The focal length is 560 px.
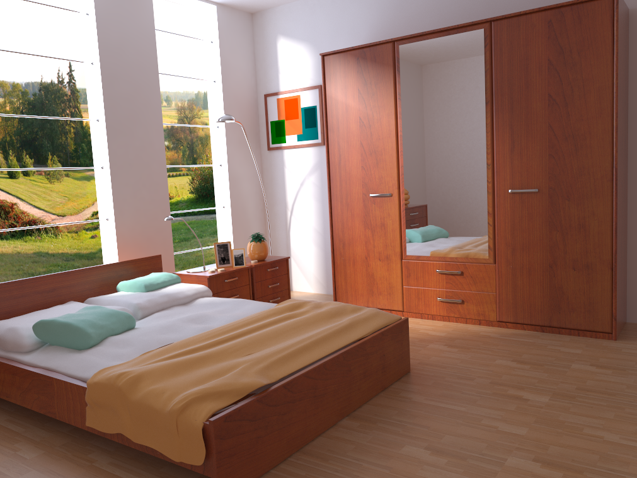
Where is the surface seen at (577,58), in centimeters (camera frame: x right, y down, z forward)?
(151, -105, 326)

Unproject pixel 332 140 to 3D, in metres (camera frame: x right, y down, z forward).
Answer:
(0.11, -0.76, 4.30)

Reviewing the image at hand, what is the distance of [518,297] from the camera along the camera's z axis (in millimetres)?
3622

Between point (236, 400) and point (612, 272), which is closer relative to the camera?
point (236, 400)

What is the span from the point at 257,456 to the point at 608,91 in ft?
9.01

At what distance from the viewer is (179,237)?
21.9ft

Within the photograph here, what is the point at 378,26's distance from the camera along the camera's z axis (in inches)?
176

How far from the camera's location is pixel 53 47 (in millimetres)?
5690

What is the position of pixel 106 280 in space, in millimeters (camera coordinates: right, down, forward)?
(-1408, 274, 3703)

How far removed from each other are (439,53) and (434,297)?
5.46 feet

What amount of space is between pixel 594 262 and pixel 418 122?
1.45m

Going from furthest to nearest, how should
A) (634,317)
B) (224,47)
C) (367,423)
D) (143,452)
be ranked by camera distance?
(224,47) > (634,317) > (367,423) > (143,452)

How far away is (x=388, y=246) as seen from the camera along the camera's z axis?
4.13 m

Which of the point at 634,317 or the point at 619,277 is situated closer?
the point at 619,277

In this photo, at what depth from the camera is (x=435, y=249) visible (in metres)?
3.91

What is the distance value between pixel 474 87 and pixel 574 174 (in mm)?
835

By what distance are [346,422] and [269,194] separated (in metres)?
3.20

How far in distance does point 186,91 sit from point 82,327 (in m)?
4.53

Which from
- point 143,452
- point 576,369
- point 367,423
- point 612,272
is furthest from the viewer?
point 612,272

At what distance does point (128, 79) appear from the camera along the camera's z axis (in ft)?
13.5

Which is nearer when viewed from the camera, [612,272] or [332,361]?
[332,361]

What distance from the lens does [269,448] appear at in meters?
2.04

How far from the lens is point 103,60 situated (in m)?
3.93
